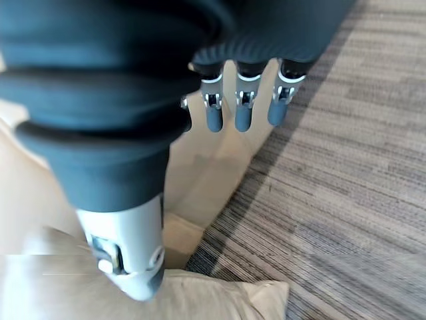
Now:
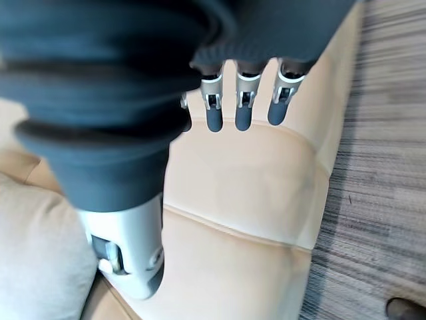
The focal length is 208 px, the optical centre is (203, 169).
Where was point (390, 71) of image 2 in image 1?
[358, 65]
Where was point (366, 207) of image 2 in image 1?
[282, 198]
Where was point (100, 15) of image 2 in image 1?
on the gripper
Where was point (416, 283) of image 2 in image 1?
[306, 290]
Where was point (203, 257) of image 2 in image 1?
out of view
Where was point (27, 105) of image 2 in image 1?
on the gripper
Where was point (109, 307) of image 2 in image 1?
out of view
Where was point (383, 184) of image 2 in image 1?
[308, 178]
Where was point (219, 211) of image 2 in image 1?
hidden
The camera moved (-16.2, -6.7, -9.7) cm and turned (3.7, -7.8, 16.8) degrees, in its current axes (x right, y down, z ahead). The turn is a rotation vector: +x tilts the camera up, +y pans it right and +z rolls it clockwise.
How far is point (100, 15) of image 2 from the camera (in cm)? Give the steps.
Match in image 1: it moves with the camera, so can't triangulate
Estimated depth ≈ 3.6 cm
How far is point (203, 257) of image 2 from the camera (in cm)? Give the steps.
Match in image 1: out of view, so can't triangulate
Estimated depth ≈ 33.2 cm
